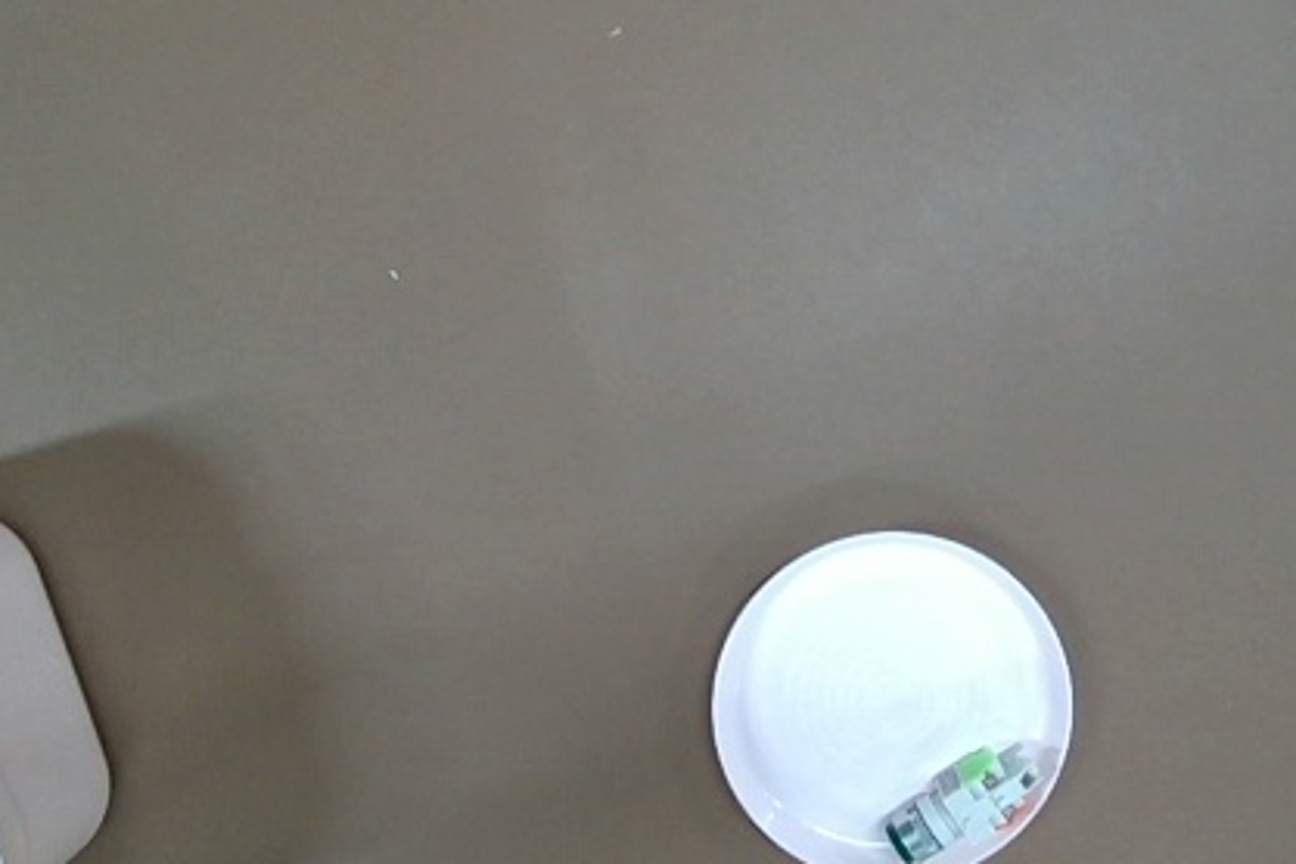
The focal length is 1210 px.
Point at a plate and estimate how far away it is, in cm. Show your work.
Location: (893, 654)
Opposite edges: (713, 708), (1070, 708)
Apparent span = 1070 - 713 = 357 px
True span ~ 18.5 cm
Distance = focal length * true span / apparent span = 1210 * 18.5 / 357 = 62.7 cm
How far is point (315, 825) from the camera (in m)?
0.644
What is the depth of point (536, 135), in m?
0.613
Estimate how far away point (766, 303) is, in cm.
61.9
